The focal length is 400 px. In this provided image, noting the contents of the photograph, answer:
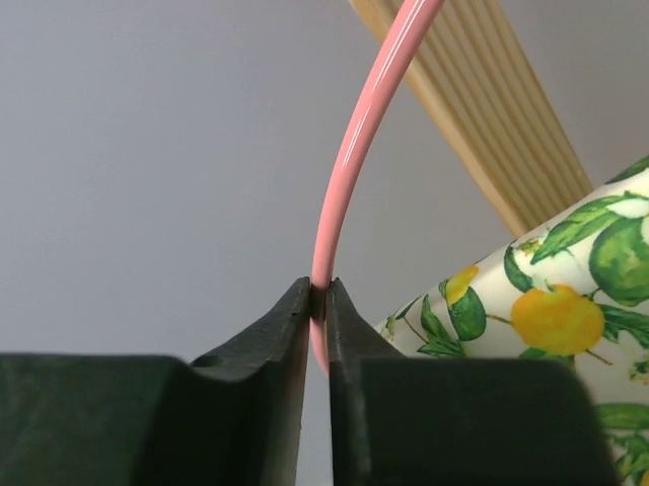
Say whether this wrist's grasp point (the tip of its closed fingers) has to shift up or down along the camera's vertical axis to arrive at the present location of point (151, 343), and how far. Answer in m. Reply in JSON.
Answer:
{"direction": "down", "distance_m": 0.082}

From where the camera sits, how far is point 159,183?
28.2cm

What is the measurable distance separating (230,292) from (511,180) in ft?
0.799

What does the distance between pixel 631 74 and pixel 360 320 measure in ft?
0.774

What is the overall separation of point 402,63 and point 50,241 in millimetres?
328

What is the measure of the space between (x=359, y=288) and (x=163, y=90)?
20.7 centimetres

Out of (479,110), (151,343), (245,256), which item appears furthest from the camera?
(151,343)

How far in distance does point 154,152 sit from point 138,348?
220 millimetres

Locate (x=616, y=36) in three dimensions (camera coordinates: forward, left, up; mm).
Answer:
(215, -154, 111)

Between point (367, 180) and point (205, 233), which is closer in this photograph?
point (367, 180)

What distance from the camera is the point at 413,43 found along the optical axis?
88 mm

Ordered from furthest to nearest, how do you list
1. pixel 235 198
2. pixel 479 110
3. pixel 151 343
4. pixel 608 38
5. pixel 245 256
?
1. pixel 151 343
2. pixel 245 256
3. pixel 235 198
4. pixel 608 38
5. pixel 479 110

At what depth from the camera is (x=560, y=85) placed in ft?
0.756

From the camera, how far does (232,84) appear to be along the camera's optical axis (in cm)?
23.8

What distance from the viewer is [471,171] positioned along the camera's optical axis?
0.629 ft

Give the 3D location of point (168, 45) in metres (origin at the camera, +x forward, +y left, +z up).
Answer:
(0.227, 0.094, 0.113)

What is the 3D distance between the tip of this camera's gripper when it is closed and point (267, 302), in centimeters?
21.2

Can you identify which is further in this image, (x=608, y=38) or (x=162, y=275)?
(x=162, y=275)

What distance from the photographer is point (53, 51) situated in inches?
9.01

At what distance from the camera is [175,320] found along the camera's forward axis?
366 millimetres

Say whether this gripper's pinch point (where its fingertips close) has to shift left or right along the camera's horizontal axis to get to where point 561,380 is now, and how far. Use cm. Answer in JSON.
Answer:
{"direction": "right", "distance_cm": 2.5}

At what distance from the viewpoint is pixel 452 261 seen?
1.050 feet

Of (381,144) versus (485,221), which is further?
(485,221)

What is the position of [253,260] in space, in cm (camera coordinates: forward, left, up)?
(32.3, 6.4, -1.6)

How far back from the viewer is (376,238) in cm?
30.7

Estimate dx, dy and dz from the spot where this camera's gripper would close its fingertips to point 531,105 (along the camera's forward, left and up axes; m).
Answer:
(0.027, -0.094, 0.079)

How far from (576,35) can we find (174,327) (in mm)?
375
